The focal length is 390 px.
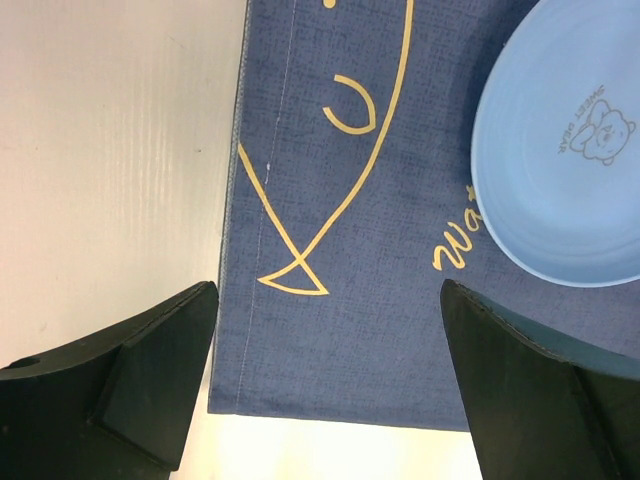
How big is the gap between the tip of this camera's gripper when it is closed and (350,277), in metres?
0.12

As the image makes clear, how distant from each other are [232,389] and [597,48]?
1.092 feet

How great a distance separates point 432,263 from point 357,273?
2.11 inches

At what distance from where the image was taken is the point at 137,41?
0.699 feet

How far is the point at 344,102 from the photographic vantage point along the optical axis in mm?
230

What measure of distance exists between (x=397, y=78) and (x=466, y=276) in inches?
5.67

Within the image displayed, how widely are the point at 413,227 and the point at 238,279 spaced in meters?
0.12

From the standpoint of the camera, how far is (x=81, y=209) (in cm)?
24.4

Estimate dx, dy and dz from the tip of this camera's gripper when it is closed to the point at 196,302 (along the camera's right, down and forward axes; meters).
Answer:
(-0.043, 0.001, -0.022)

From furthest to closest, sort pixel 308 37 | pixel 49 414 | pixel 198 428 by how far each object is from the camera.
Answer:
pixel 198 428 → pixel 308 37 → pixel 49 414

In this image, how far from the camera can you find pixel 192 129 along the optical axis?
0.23 metres

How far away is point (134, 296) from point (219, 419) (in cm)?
12.4

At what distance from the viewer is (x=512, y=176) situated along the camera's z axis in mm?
253

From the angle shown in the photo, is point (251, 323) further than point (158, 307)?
Yes

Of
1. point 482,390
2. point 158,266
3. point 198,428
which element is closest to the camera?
point 482,390

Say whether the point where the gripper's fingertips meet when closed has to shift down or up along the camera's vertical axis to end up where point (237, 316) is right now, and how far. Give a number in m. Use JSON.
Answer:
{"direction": "down", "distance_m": 0.035}

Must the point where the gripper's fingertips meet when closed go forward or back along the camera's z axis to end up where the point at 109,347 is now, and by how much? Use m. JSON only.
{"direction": "back", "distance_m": 0.065}

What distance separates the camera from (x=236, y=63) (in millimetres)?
221

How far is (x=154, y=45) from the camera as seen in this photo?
0.703 feet

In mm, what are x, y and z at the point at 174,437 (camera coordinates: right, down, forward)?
(-43, 56, 110)

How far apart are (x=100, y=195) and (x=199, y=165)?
0.07 meters

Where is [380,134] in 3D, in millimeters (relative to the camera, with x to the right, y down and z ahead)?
(34, -65, 241)

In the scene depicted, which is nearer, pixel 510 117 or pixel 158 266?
pixel 510 117

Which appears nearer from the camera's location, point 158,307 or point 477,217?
point 158,307

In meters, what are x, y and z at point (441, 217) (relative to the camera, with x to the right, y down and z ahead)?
(0.079, -0.016, 0.264)

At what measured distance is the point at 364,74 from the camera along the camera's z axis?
0.23 m

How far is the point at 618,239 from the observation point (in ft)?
0.90
